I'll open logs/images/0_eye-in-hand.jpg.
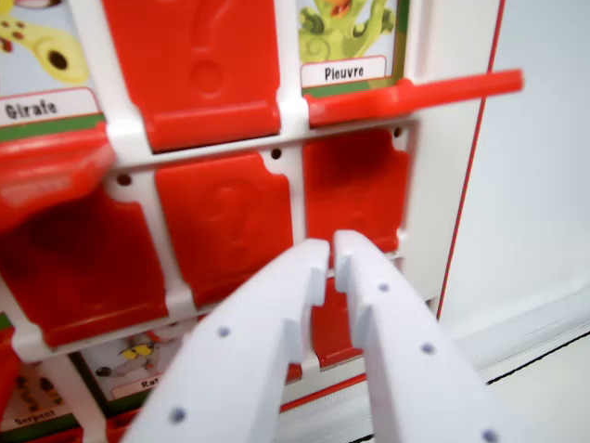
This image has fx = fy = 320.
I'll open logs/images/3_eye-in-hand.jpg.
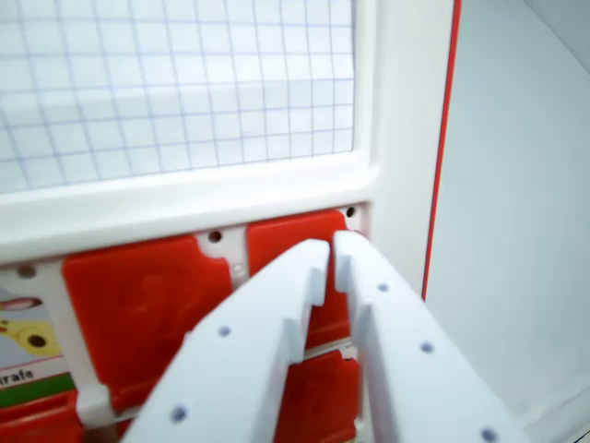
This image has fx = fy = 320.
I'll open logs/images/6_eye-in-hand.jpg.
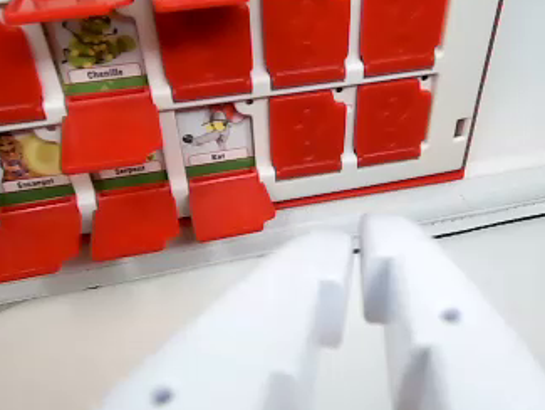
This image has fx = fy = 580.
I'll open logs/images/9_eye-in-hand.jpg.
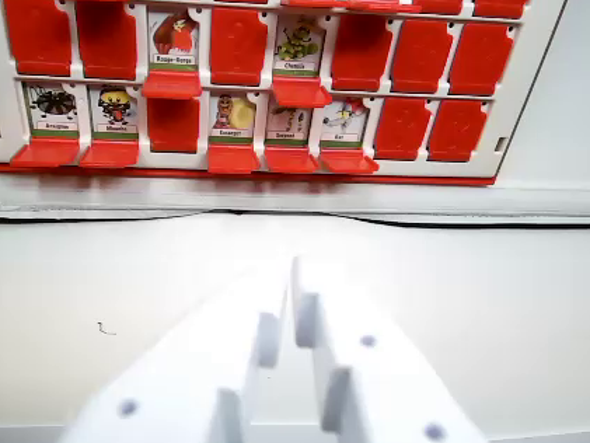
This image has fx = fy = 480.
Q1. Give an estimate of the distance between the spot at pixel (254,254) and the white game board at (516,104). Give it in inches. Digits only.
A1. 6.6

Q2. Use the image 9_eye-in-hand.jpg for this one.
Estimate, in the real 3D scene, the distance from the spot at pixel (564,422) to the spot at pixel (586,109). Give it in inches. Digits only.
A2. 7.4

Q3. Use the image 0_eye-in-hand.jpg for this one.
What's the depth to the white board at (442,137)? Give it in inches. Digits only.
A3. 3.1

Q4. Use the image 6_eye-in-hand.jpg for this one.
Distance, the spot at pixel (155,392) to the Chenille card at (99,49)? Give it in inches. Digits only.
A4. 5.3

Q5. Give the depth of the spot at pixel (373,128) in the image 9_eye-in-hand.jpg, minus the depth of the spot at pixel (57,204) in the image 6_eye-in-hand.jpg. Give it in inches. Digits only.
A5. 3.0

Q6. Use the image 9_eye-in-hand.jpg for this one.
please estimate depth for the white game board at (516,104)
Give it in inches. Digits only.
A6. 11.1

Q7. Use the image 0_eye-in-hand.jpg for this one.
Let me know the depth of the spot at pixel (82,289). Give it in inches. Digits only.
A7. 2.7

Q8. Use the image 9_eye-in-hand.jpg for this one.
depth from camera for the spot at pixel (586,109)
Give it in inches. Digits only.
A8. 12.4

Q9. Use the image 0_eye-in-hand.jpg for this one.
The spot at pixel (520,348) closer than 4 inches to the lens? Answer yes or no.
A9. No.

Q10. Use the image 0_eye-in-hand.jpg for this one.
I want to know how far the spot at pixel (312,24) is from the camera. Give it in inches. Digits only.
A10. 2.5

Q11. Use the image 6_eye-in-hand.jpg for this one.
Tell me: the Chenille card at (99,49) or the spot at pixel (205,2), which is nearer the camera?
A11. spot at pixel (205,2)

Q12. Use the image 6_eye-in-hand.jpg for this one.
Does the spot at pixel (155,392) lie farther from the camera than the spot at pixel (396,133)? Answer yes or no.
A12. No.

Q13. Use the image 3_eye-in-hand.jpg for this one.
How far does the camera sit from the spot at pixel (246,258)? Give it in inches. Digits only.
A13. 2.7

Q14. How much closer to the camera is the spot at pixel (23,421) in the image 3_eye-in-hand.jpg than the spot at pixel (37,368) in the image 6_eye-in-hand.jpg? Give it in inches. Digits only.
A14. 6.6

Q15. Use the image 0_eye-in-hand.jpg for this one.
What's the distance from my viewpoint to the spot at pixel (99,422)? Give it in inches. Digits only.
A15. 3.6

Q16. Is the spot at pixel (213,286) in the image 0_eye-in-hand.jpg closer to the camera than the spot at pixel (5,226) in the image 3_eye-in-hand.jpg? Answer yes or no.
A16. No.

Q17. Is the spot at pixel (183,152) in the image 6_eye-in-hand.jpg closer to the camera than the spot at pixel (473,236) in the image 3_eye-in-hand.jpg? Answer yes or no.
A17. No.

